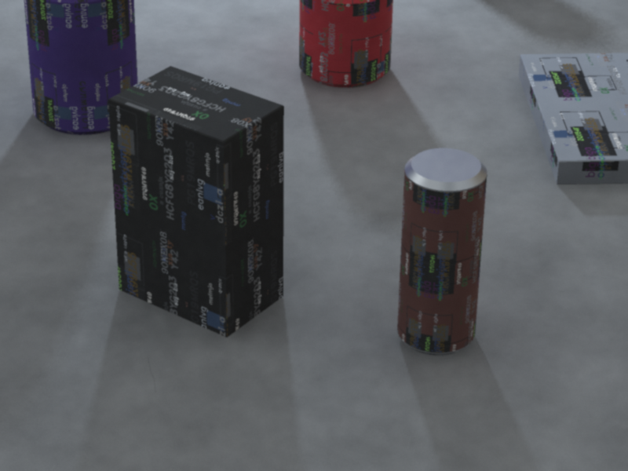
Question: What's the range from the camera to the can near (440, 250)? I need it in inches. Tell me briefly.
Answer: Looks like 43.6 inches.

Question: Order the point at (433, 344) and the point at (83, 54) by distance to the camera: which is closest? Tell me briefly.
Answer: The point at (433, 344).

Question: What is the depth value of the point at (118, 455)? I need it in inches. Tell me briefly.
Answer: It's roughly 41.7 inches from the lens.

Question: Need depth of the box near (198, 198) from the camera. I need it in inches. Tell me briefly.
Answer: Its depth is about 44.3 inches.

